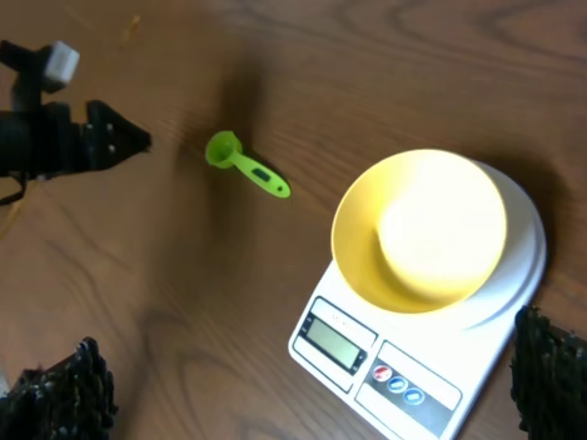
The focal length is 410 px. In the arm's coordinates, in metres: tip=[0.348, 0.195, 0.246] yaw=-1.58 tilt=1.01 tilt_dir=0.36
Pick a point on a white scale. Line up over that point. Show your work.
White scale: pixel (404, 364)
Spot straight below the gripper: (468, 414)
Gap right in the image ≈ -0.039 m
Gap up in the image ≈ 0.036 m
Image right, in the arm's axes = (cos(yaw), sin(yaw)) = (cos(-1.58), sin(-1.58)) = (-0.009, -1.000)
Image up, in the arm's axes = (-sin(yaw), cos(yaw)) = (1.000, -0.009)
Move = gap right × image right + gap up × image up = -0.039 × (-0.009, -1.000) + 0.036 × (1.000, -0.009) = (0.036, 0.039) m
New position = tip + move = (0.348, 0.195) + (0.036, 0.039) = (0.384, 0.234) m
Distance to move = √(0.036² + 0.039²) = 0.053 m
Lined up before the move (within 0.02 m)? 0.053 ≥ 0.02, so no
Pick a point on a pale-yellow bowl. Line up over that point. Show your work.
Pale-yellow bowl: pixel (418, 231)
Spot straight below the gripper: (468, 414)
Gap right in the image ≈ -0.010 m
Gap up in the image ≈ 0.128 m
Image right, in the arm's axes = (cos(yaw), sin(yaw)) = (cos(-1.58), sin(-1.58)) = (-0.009, -1.000)
Image up, in the arm's axes = (-sin(yaw), cos(yaw)) = (1.000, -0.009)
Move = gap right × image right + gap up × image up = -0.010 × (-0.009, -1.000) + 0.128 × (1.000, -0.009) = (0.128, 0.009) m
New position = tip + move = (0.348, 0.195) + (0.128, 0.009) = (0.476, 0.204) m
Distance to move = √(0.128² + 0.009²) = 0.128 m
Lined up before the move (within 0.02 m)? 0.128 ≥ 0.02, so no
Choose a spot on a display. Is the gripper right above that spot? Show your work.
Display: pixel (321, 335)
Spot straight below the gripper: (468, 414)
Gap right in the image ≈ -0.112 m
Gap up in the image ≈ 0.064 m
Image right, in the arm's axes = (cos(yaw), sin(yaw)) = (cos(-1.58), sin(-1.58)) = (-0.009, -1.000)
Image up, in the arm's axes = (-sin(yaw), cos(yaw)) = (1.000, -0.009)
Move = gap right × image right + gap up × image up = -0.112 × (-0.009, -1.000) + 0.064 × (1.000, -0.009) = (0.065, 0.111) m
New position = tip + move = (0.348, 0.195) + (0.065, 0.111) = (0.413, 0.306) m
Distance to move = √(0.065² + 0.111²) = 0.129 m
Lined up (within 0.02 m)? 0.129 ≥ 0.02, so no
